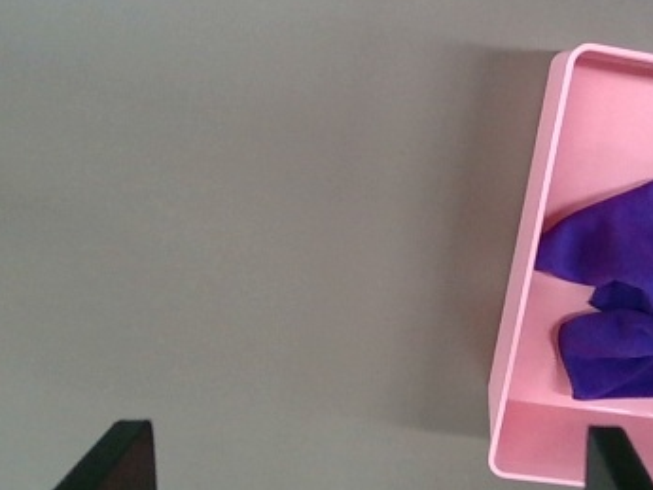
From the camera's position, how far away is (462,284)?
0.611 metres

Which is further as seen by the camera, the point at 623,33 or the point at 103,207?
the point at 103,207

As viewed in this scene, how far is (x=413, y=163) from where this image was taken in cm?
58.3

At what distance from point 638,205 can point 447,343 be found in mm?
197

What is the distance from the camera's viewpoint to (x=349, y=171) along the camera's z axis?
23.24 inches

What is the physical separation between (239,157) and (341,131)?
85 millimetres

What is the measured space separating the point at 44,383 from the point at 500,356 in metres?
0.391

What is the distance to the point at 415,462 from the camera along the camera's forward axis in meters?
0.667

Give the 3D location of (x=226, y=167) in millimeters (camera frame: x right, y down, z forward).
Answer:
(-79, -63, 600)

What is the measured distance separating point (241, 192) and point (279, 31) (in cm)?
13.3

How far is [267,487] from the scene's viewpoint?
689mm

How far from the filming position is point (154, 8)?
56.8cm

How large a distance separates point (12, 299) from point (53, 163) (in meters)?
0.126

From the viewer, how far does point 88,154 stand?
2.002 ft

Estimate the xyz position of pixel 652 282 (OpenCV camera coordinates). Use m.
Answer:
(0.246, 0.030, 0.532)

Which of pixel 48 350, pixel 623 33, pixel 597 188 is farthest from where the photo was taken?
pixel 48 350

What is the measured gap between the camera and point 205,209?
2.012ft

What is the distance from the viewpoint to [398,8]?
54.7 centimetres

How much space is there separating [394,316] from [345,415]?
0.102m

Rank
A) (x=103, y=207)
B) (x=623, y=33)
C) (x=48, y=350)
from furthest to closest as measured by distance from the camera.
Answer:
(x=48, y=350)
(x=103, y=207)
(x=623, y=33)

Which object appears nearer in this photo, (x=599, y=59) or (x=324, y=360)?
(x=599, y=59)

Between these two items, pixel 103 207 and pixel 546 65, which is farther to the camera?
pixel 103 207

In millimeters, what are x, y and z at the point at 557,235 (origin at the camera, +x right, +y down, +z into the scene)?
(184, -7, 568)
